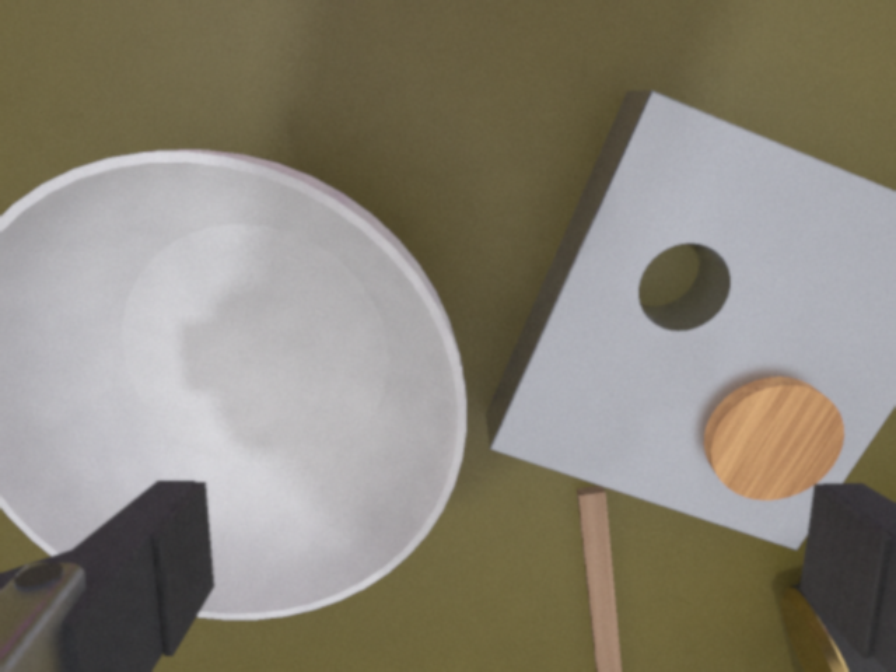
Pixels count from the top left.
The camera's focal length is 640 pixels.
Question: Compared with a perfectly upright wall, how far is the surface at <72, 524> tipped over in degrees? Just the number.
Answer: 5

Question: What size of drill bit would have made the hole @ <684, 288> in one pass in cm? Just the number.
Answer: 3.3

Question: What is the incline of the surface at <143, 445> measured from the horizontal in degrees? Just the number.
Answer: 39

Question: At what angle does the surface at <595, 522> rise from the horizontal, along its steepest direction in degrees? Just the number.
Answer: 0

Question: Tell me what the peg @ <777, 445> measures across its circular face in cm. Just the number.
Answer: 4.9

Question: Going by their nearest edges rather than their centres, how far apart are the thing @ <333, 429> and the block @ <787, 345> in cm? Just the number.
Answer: 1.9

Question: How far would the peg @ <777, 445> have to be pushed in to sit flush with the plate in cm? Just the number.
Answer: 0.8

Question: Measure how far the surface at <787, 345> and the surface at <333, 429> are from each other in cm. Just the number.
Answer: 18.1

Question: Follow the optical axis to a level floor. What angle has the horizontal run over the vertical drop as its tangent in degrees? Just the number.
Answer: 20

